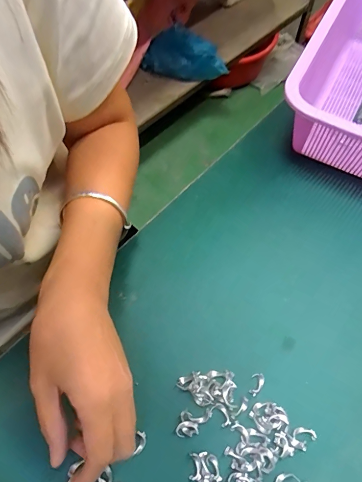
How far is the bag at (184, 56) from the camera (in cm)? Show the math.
Endpoints: (140, 67), (227, 67)
Real span ≈ 29.0 cm
Apparent span = 227 - 140 = 87 px
Focal length ≈ 350 px
Depth = focal length × real span / apparent span = 350 × 29.0 / 87 = 116.7 cm
